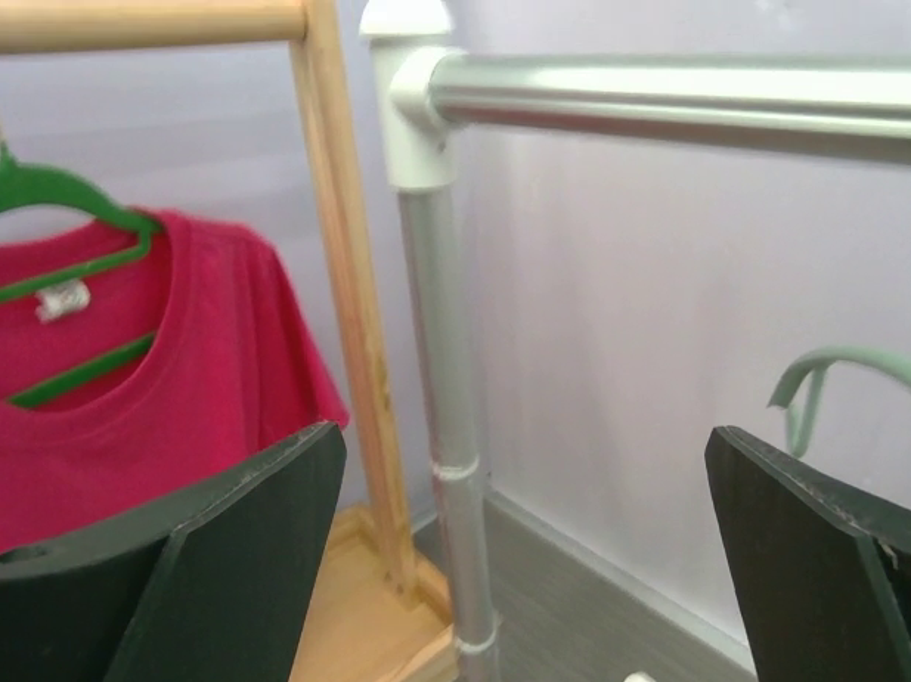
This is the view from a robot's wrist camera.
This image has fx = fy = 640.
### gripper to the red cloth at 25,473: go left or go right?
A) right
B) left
B

